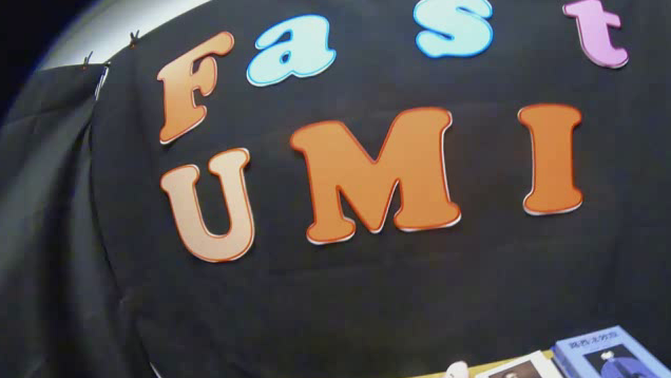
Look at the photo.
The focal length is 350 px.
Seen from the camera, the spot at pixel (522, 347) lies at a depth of 68.4 cm.
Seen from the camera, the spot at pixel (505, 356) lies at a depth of 69.5 cm.
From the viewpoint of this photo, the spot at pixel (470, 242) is 71.5 cm away.
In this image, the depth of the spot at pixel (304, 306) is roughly 81.7 cm.
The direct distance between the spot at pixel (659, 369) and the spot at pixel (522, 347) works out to 40.9 cm.
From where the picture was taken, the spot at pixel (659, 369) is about 30.2 cm away.
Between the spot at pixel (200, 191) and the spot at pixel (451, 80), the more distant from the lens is the spot at pixel (200, 191).
